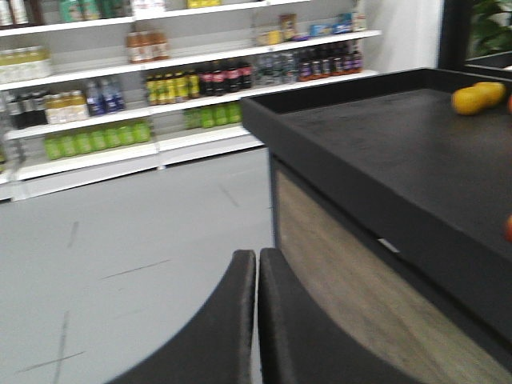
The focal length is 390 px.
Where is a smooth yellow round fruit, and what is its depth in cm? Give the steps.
Location: (468, 100)
Edges: (469, 87), (469, 114)
Span in pixels = 114 - 87 = 27 px
True span ~ 7.5 cm
Depth = focal length * true span / span in pixels = 390 * 7.5 / 27 = 108.3 cm
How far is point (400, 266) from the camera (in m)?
0.72
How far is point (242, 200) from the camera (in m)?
2.30
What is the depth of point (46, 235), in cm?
215.8
